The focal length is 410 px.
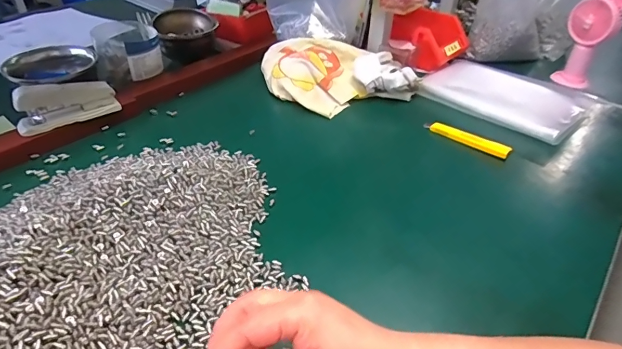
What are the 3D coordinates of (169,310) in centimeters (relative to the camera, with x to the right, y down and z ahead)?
(-12.4, 11.9, 36.1)

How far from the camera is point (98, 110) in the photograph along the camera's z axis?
0.585m

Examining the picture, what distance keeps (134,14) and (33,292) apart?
34.07 inches

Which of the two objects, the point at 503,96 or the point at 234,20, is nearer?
the point at 503,96

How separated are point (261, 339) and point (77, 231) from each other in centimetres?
25.8

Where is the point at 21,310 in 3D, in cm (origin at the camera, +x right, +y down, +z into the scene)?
(-23.1, 10.9, 32.7)

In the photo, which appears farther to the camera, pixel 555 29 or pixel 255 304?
pixel 555 29

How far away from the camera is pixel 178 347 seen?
33.6 cm

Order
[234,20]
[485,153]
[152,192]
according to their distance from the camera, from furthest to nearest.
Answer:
[234,20] → [485,153] → [152,192]

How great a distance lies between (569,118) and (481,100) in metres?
0.130

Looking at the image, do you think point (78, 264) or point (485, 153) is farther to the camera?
point (485, 153)

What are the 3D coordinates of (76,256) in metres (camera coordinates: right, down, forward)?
(-0.220, 0.077, 0.386)

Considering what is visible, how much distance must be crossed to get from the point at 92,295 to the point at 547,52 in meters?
0.954

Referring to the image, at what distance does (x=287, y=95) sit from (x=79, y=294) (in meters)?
0.426

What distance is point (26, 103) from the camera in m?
0.529

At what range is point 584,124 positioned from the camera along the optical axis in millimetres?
649

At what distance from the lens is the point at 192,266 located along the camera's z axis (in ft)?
1.298

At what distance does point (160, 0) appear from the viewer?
3.455ft

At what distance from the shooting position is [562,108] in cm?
64.4

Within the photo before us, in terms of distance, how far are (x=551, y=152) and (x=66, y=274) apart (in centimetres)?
61.9

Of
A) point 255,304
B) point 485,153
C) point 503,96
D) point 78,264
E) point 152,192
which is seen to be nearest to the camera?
point 255,304

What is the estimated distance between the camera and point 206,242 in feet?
1.382

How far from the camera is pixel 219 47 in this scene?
0.804m
